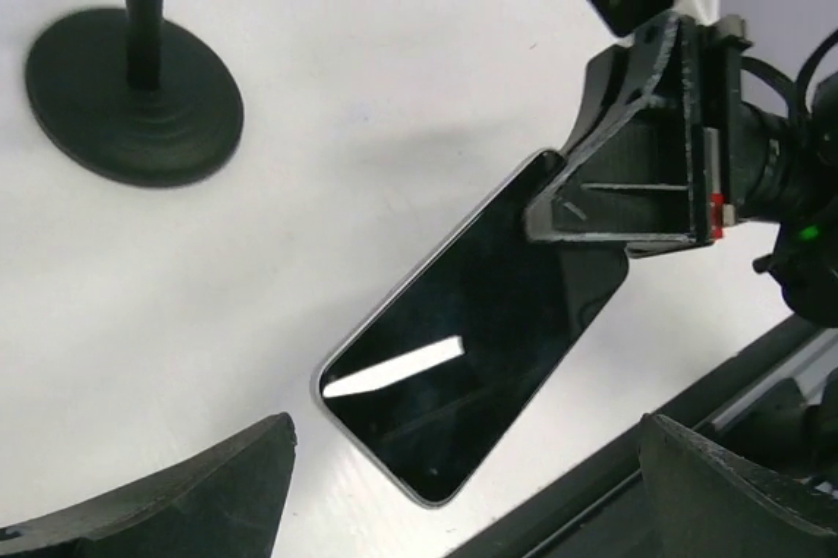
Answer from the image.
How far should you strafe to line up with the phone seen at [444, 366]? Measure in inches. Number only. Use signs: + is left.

0.3

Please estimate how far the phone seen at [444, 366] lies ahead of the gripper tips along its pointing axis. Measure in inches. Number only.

1.9

